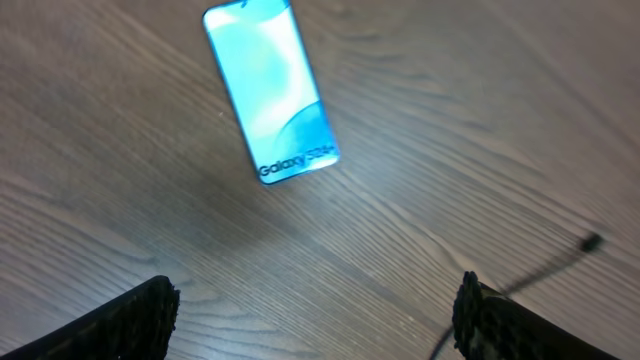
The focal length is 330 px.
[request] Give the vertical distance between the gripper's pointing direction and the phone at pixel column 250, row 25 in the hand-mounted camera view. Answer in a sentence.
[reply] In the gripper frame, the vertical correction needed to align with the phone at pixel column 250, row 25 is 0.07 m up.
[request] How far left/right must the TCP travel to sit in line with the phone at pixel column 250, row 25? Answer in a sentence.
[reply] Measured sideways from the fingers, the position of the phone at pixel column 250, row 25 is 0.06 m left.
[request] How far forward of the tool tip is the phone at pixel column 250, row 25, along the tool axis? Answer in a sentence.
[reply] The axial distance from the jaws to the phone at pixel column 250, row 25 is 0.23 m.
